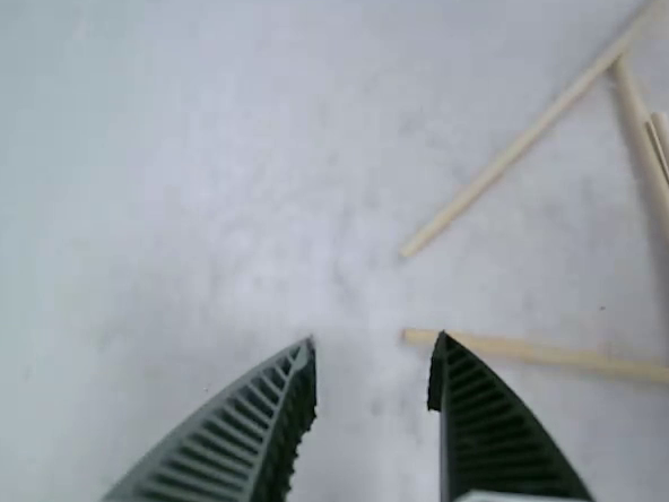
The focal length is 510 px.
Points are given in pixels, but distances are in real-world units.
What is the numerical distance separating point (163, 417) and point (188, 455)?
0.091 m

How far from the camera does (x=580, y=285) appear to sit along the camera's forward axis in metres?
0.160

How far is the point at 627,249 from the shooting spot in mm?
160

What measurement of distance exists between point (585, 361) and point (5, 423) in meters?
0.200

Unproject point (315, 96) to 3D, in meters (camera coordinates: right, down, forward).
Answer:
(-0.007, -0.059, 0.197)

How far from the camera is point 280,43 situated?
208mm

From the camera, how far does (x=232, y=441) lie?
96 mm

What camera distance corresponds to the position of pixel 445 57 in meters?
0.191

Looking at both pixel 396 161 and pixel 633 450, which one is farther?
pixel 396 161

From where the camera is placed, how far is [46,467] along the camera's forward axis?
17.9 cm

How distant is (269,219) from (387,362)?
0.216ft

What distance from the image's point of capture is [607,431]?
0.484 ft

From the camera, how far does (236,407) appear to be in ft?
0.346

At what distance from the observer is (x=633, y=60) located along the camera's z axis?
175 mm

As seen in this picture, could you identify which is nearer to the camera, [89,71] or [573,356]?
[573,356]

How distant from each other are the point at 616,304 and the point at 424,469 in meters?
0.076

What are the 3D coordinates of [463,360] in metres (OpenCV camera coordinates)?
(0.029, 0.025, 0.117)

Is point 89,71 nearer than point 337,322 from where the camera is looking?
No

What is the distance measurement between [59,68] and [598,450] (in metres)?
0.255

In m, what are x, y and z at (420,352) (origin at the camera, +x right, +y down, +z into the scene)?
(0.027, 0.032, 0.163)

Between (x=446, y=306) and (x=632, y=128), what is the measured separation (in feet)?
0.277
